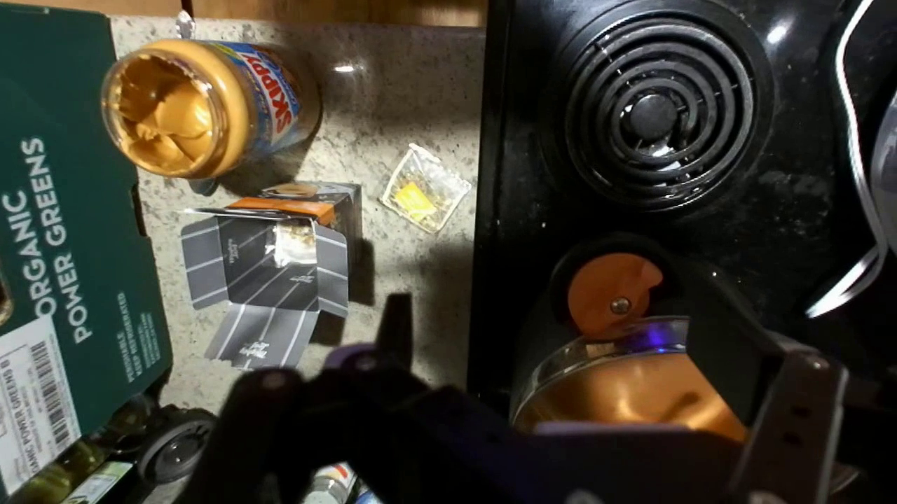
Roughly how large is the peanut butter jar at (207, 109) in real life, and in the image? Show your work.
Real size ≈ 18.0 cm
Endpoints: (102, 109), (320, 109)
Size in pixels = 320 - 102 = 218 px
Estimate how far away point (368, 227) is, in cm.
54.9
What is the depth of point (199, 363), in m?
0.65
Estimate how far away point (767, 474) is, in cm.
7.4
